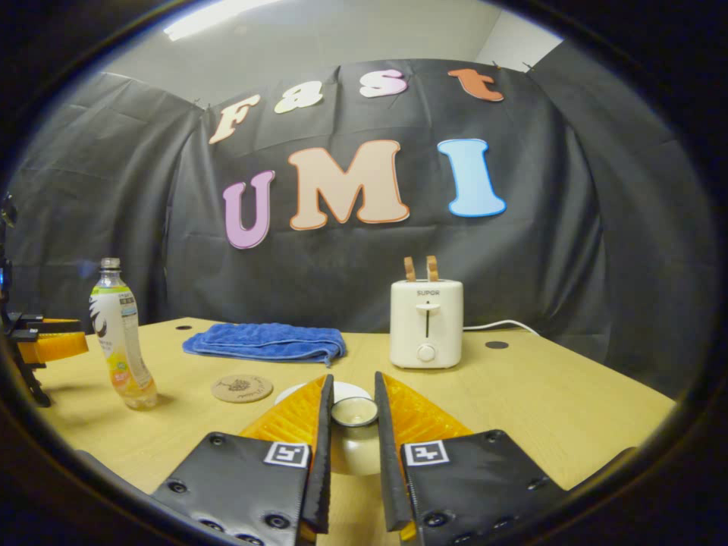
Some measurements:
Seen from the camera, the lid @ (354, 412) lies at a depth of 10.8 cm.
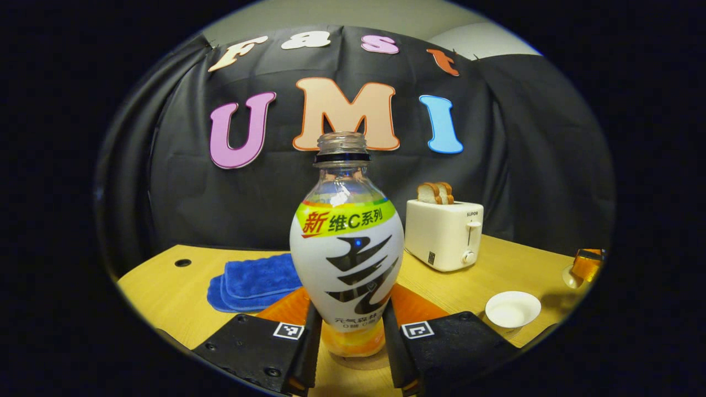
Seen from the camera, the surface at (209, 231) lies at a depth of 59.7 cm.
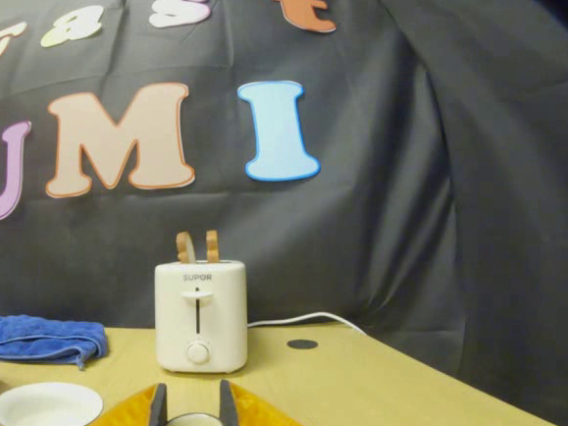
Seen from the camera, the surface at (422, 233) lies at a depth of 71.1 cm.
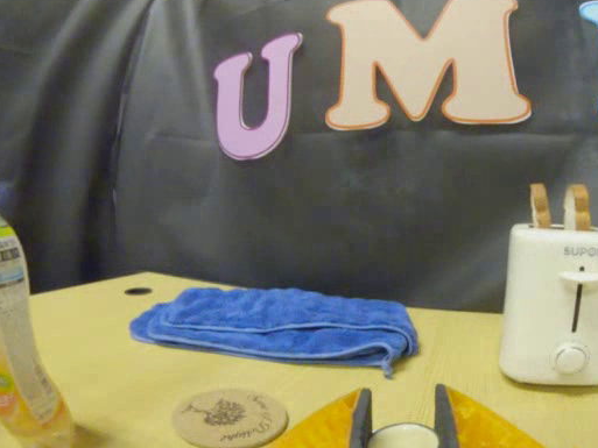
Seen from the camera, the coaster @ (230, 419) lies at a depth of 28.0 cm.
